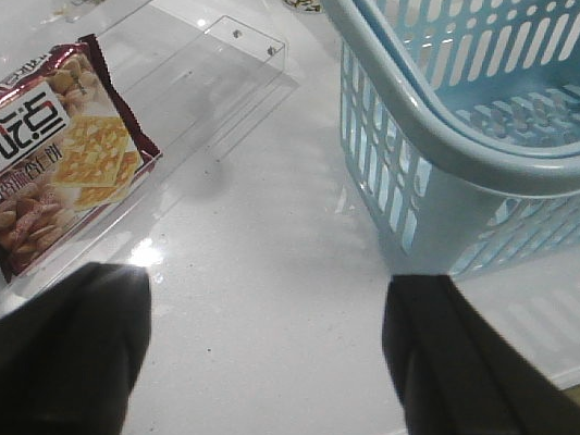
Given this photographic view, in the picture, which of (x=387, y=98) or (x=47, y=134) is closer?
(x=387, y=98)

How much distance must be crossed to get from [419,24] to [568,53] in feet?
0.61

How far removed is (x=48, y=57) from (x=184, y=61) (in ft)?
0.66

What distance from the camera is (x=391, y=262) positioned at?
41.5 cm

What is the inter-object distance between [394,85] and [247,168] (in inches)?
8.64

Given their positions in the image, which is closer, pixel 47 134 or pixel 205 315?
pixel 47 134

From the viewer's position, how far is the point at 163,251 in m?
0.42

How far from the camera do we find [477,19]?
0.44 m

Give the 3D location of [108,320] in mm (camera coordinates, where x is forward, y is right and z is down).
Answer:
(93, -31, 18)

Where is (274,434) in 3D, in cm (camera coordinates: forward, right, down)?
(34.8, -1.0, 13.6)

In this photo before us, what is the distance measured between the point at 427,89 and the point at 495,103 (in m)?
0.28

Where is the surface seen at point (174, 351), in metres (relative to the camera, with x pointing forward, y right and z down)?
(0.374, -0.080, 0.092)

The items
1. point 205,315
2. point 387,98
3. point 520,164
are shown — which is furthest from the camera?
point 205,315

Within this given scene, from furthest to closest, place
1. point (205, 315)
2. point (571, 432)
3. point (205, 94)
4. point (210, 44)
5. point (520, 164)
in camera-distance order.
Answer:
point (210, 44) > point (205, 94) > point (205, 315) > point (520, 164) > point (571, 432)

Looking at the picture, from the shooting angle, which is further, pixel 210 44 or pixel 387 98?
pixel 210 44

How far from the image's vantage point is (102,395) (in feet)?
0.27

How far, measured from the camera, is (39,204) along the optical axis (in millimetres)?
367

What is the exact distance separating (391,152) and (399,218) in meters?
0.05

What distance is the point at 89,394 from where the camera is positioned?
0.08 m

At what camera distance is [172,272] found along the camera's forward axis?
16.01 inches

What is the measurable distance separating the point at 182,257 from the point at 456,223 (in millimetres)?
207

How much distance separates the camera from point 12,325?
0.272 feet

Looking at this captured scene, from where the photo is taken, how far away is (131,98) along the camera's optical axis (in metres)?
0.51
